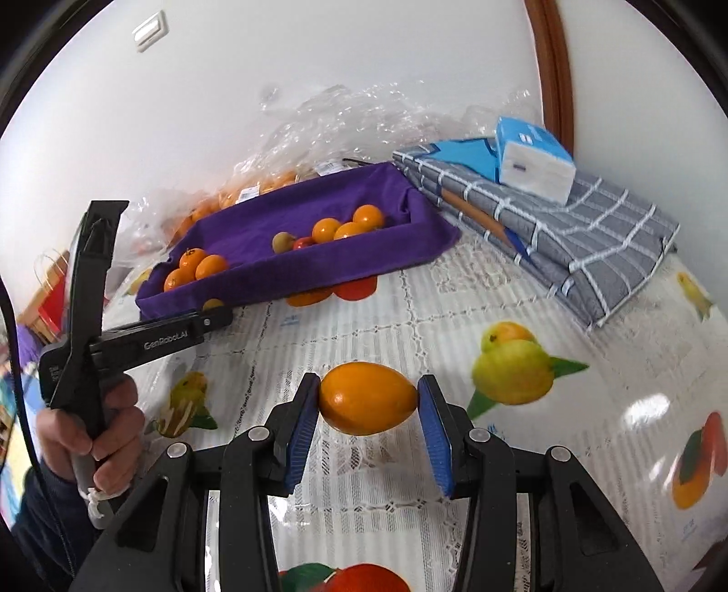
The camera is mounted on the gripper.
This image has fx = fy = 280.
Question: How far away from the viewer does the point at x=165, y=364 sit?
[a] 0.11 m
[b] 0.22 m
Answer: b

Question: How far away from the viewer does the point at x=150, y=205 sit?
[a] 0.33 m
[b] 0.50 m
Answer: a

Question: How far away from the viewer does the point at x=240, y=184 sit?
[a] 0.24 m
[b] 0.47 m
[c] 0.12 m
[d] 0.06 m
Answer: b

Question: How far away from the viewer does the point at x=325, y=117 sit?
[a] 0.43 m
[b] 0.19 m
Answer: a

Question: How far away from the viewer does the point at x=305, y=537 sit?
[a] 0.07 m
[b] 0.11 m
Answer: b

